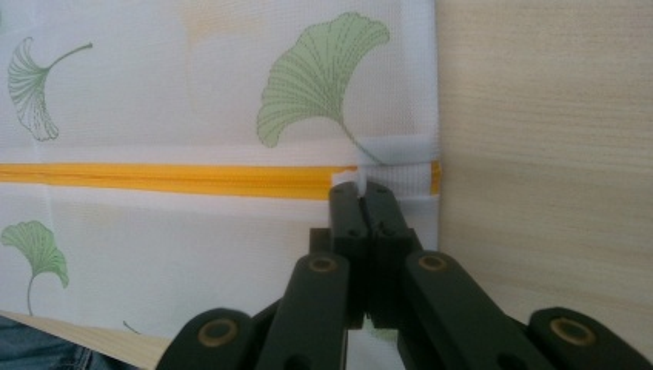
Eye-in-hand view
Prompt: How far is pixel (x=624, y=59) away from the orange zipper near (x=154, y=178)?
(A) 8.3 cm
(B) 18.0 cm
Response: B

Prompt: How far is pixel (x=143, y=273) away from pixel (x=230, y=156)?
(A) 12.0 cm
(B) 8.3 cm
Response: B

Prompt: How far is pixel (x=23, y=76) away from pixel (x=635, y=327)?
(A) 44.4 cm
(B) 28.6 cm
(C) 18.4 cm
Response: B

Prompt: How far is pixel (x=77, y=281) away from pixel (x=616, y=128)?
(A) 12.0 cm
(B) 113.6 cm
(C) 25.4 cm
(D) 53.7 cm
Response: C

